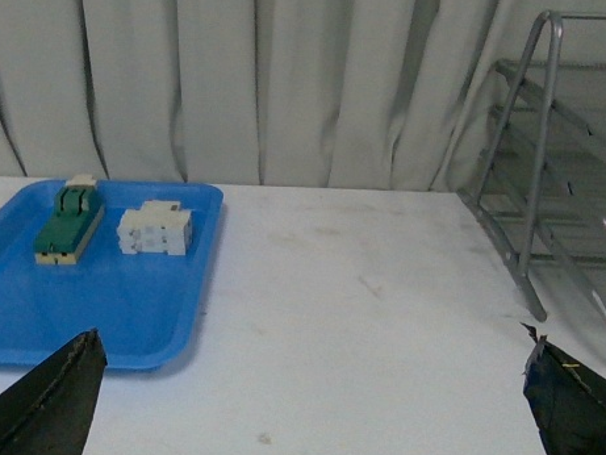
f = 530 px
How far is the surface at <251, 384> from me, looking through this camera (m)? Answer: 0.431 m
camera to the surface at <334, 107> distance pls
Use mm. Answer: 682 mm
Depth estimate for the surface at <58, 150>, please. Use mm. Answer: 707 mm
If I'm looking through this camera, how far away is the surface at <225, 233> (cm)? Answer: 63.8 cm
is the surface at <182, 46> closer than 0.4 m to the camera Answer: No
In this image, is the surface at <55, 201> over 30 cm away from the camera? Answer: Yes
